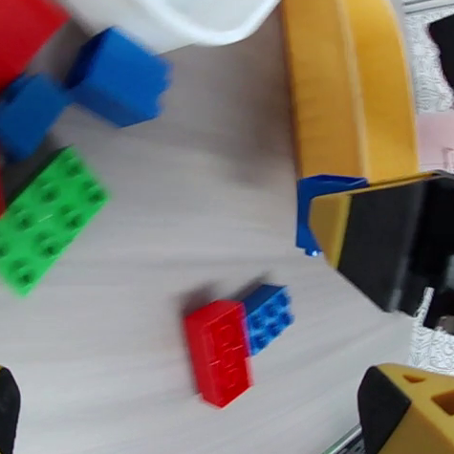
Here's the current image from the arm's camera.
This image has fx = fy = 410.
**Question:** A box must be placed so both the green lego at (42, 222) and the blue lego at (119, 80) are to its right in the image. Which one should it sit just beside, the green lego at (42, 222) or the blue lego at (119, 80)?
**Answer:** The green lego

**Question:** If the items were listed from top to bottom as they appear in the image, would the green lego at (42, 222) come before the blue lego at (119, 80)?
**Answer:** No

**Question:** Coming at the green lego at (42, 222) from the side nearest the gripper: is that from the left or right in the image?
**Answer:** Right

